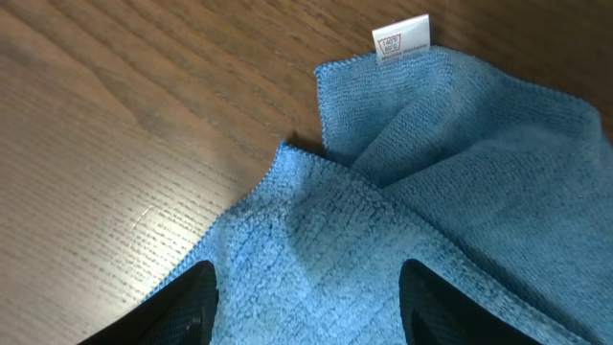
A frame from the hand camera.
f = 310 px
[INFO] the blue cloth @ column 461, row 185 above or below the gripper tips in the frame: above
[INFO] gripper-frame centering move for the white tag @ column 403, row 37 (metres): right: 0.046, up: 0.068
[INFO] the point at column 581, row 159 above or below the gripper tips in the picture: above
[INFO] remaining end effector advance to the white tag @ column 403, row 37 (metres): 0.086
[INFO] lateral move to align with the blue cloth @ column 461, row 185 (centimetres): right: 6.7
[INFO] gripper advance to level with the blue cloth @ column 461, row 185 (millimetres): 47
